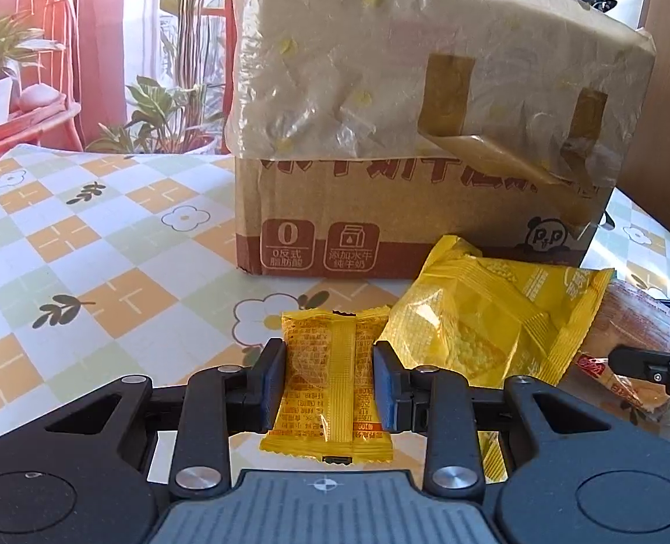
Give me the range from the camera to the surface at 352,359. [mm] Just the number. 138
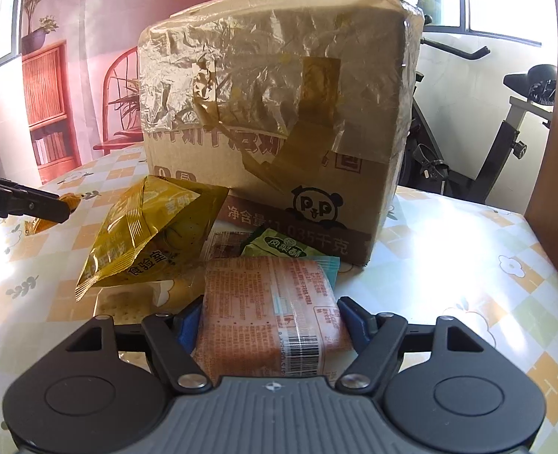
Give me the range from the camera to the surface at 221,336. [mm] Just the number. 106
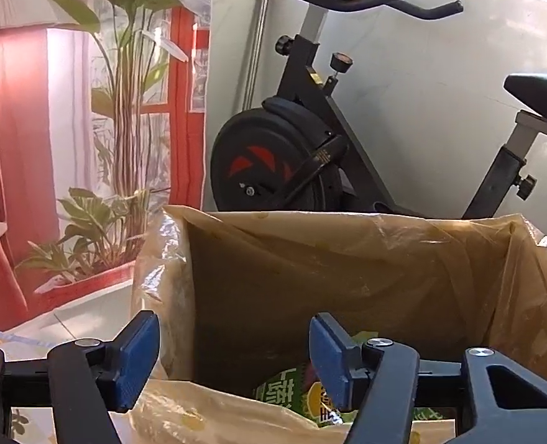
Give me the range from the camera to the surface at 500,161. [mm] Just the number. 881
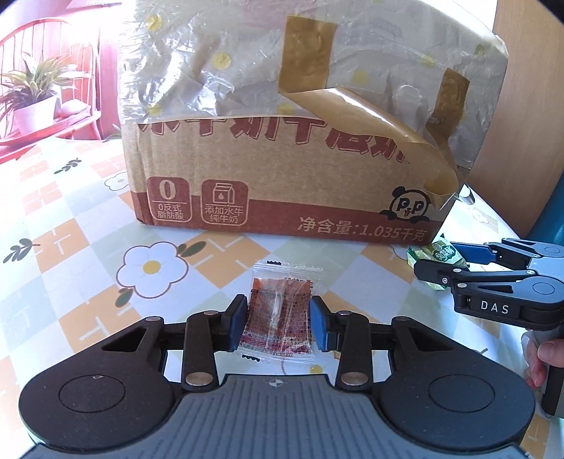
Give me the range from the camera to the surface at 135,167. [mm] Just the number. 173
